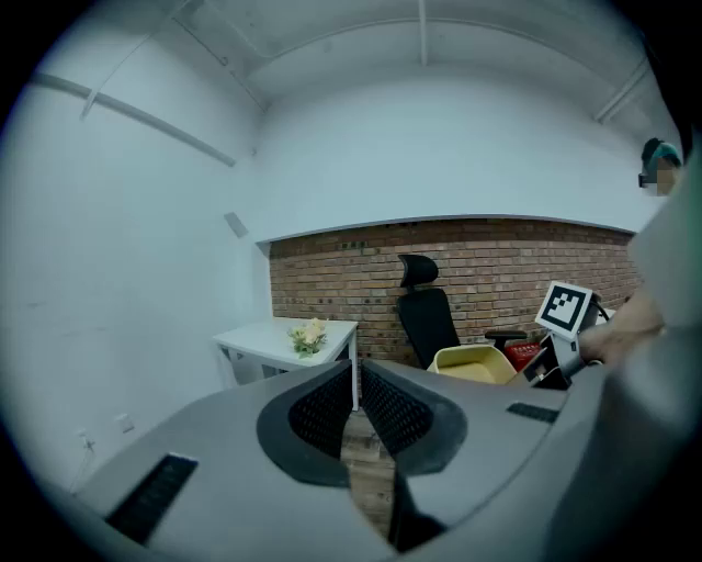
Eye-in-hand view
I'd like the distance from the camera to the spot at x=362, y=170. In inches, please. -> Close to 39.6 inches.
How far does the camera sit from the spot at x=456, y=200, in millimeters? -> 856 millimeters from the camera.
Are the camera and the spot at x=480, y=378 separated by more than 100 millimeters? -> Yes
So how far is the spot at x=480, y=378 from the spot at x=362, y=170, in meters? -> They're about 1.216 meters apart.
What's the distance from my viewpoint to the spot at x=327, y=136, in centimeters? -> The depth is 107.4 centimeters.
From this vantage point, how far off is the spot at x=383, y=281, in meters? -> 1.142 meters.
